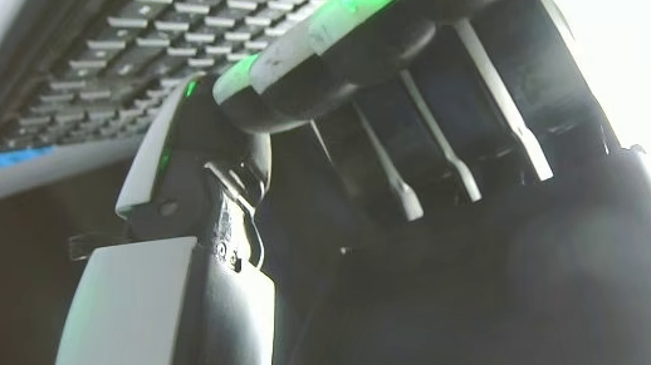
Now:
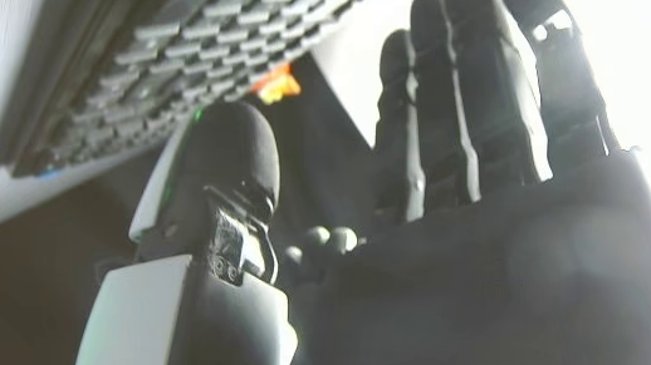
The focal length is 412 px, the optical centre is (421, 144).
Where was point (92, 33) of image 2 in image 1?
out of view
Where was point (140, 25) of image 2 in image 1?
out of view
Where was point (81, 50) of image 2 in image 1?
[77, 6]
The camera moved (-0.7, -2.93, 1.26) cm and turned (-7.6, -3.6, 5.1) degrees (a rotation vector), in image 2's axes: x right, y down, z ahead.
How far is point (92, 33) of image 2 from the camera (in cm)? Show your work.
In image 1: out of view, so can't triangulate
Estimated depth ≈ 13.5 cm
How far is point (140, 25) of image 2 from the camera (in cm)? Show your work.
In image 1: out of view, so can't triangulate
Estimated depth ≈ 13.7 cm
